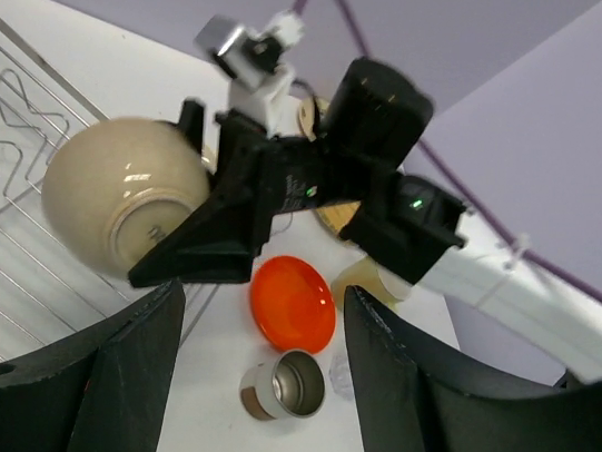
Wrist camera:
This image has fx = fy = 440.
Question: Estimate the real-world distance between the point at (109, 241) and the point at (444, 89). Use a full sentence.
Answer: Between the point at (109, 241) and the point at (444, 89), the distance is 0.874m.

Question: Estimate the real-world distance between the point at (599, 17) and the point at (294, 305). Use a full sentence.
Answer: Between the point at (599, 17) and the point at (294, 305), the distance is 0.757m.

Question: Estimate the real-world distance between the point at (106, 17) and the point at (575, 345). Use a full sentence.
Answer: Between the point at (106, 17) and the point at (575, 345), the distance is 0.712m.

